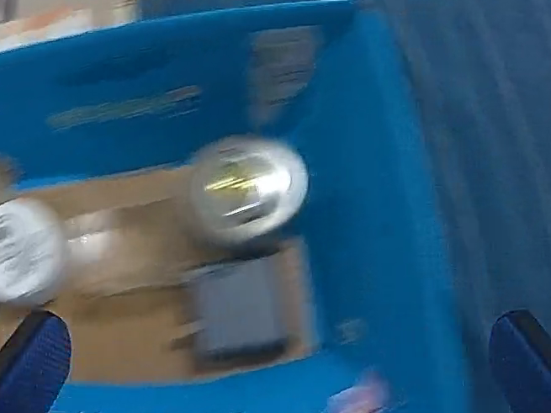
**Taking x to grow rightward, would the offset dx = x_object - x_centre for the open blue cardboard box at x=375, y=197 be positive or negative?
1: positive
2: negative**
1

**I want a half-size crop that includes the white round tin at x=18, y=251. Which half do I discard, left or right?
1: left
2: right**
2

